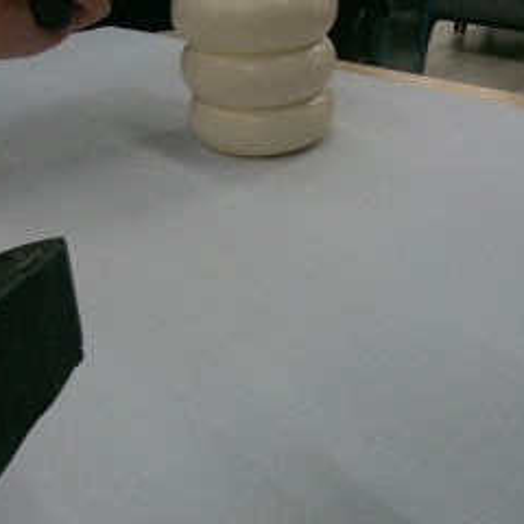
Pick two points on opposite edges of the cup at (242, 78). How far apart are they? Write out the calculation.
Real size ≈ 9.2 cm
Opposite edges: (184, 78), (328, 78)
Size in the image = 328 − 184 = 144 px
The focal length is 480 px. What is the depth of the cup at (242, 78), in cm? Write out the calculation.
Depth = focal length × real size ÷ size in the image = 480 × 9.2 ÷ 144 = 30.7 cm
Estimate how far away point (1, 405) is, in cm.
6.7
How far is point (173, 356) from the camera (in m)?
0.181
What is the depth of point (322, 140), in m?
0.339
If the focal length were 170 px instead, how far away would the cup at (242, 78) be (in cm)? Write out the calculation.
Depth = focal length × real size ÷ size in the image = 170 × 9.2 ÷ 144 = 10.9 cm
